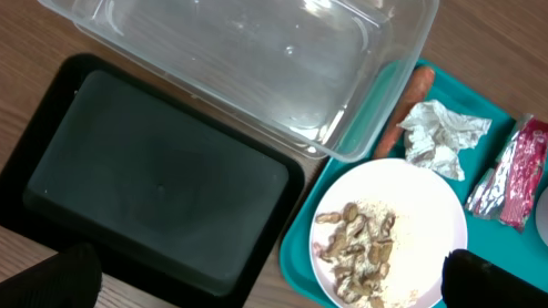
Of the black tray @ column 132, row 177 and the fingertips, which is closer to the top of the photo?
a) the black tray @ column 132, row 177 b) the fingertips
a
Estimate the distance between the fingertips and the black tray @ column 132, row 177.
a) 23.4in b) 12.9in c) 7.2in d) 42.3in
b
